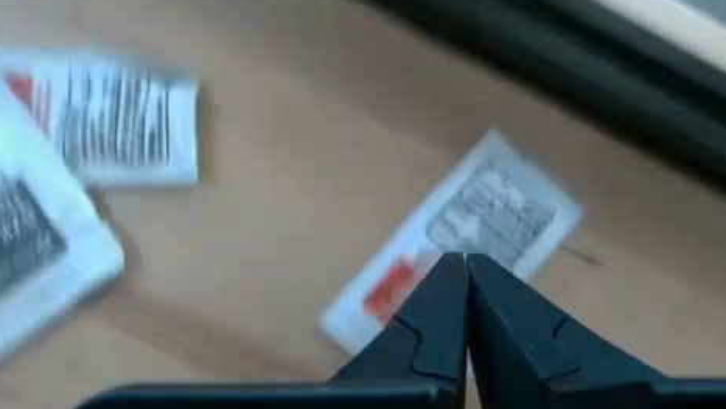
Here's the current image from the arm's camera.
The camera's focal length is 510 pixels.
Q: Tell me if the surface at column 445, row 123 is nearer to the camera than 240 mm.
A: Yes
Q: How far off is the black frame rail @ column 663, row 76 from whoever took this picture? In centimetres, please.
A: 11 cm
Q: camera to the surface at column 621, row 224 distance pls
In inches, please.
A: 5 in
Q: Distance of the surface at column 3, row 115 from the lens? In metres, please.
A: 0.12 m
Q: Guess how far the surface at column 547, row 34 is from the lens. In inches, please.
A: 5 in
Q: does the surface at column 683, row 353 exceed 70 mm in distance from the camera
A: Yes
